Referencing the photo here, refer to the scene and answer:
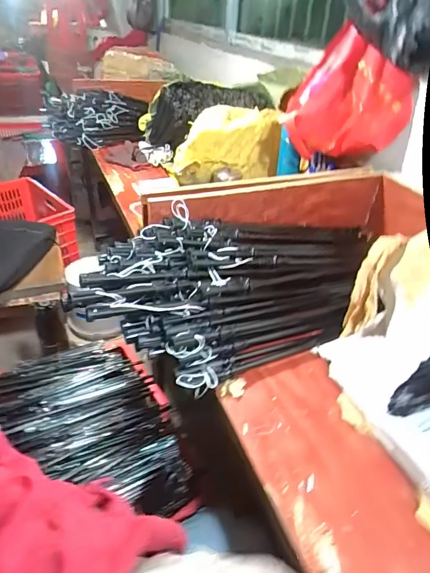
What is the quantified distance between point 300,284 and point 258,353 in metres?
0.180

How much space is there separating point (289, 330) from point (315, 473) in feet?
0.790

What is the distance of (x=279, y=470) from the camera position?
488 mm

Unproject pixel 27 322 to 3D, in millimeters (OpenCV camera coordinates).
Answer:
(-770, 148, 1585)

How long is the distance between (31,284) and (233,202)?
2.328ft

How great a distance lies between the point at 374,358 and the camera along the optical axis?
0.573m

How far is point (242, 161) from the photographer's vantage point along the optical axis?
1.169 metres

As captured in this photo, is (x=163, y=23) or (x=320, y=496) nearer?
(x=320, y=496)

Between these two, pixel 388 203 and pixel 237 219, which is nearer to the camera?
pixel 237 219

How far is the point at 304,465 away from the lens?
49.4 cm

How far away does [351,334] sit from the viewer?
63.4 centimetres

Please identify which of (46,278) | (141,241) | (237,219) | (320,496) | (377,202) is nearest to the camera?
(320,496)

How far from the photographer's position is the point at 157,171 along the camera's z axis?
51.00 inches

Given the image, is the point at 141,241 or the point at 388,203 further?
the point at 388,203

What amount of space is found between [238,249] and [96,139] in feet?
3.415

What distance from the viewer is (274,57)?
150.1cm

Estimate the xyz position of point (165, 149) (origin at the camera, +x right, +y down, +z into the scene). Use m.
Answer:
(-0.173, -0.483, 1.359)

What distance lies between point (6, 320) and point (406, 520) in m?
1.564

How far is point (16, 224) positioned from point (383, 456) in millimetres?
1257

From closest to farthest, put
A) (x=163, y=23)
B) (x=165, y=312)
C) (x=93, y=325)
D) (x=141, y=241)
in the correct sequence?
(x=165, y=312)
(x=141, y=241)
(x=93, y=325)
(x=163, y=23)

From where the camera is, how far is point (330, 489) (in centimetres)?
47.2

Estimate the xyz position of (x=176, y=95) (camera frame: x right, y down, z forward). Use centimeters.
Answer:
(-14.9, -73.3, 147.8)

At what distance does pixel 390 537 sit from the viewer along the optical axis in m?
0.433
